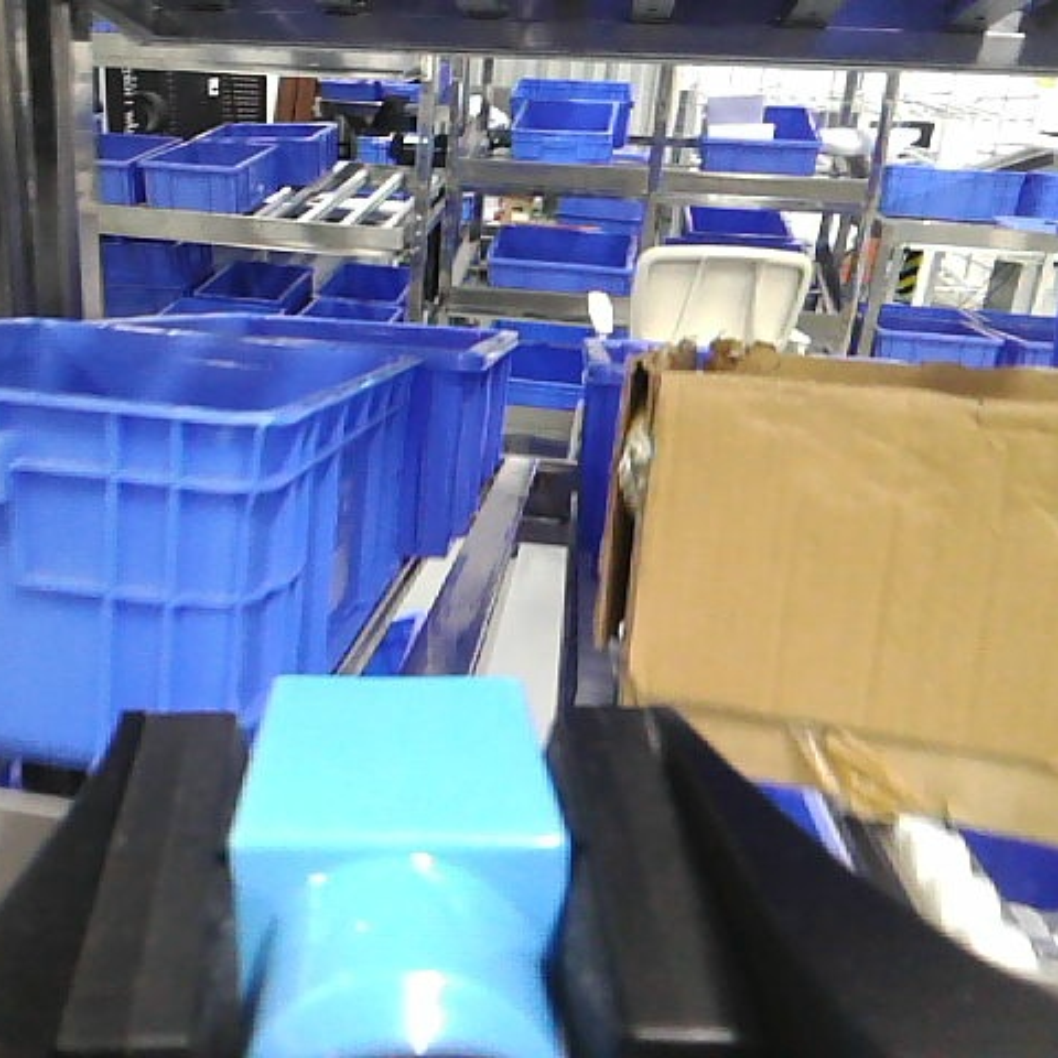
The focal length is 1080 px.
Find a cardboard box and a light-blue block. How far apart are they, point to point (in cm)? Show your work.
Cardboard box: at (860, 545), depth ~ 47.5 cm
Light-blue block: at (400, 843), depth ~ 9.1 cm
Offset in the image plane ~ 20.7 cm
Depth offset = 47.5 - 9.1 = 38.4 cm
Distance = sqrt(offset in the image plane**2 + depth offset**2) = sqrt(20.7**2 + 38.4**2) = 43.6 cm
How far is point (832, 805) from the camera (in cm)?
48.8
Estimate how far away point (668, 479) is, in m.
0.47
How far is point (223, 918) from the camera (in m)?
0.09
